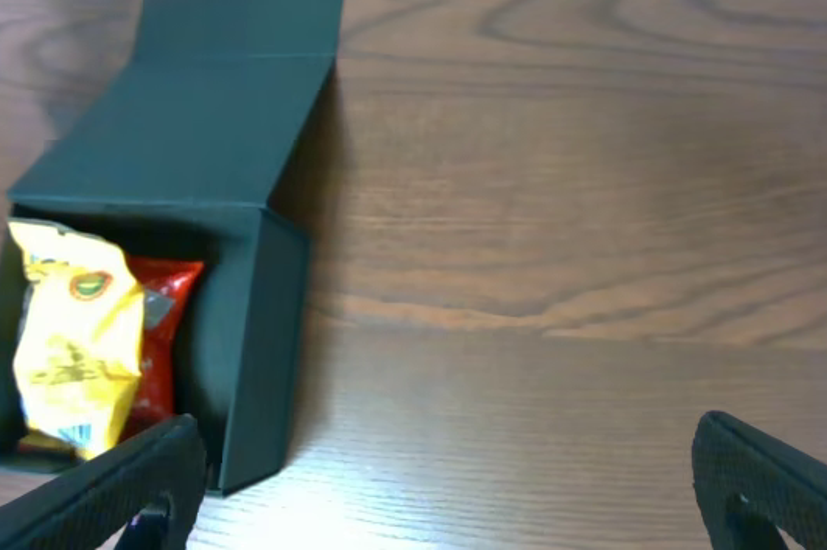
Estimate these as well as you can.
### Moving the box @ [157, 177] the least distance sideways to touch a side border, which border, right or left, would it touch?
left

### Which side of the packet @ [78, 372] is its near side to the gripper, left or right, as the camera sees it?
right

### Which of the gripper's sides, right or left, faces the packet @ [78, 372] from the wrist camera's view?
left

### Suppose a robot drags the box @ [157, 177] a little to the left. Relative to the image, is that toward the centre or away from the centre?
away from the centre

